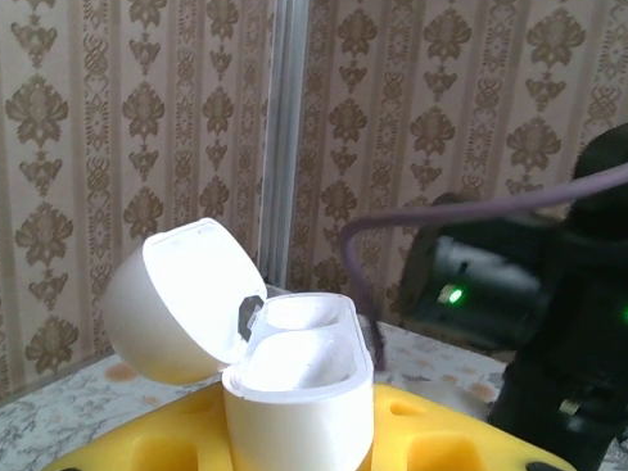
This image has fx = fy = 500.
What margin of depth does the spot at pixel 167,55 have over the white charging case at 302,433?
~57.5 cm
What margin of depth does the spot at pixel 126,128 have over the spot at pixel 609,439?
~35.3 cm
What margin of depth does the spot at pixel 16,368 have over the spot at pixel 311,307?
~45.4 cm
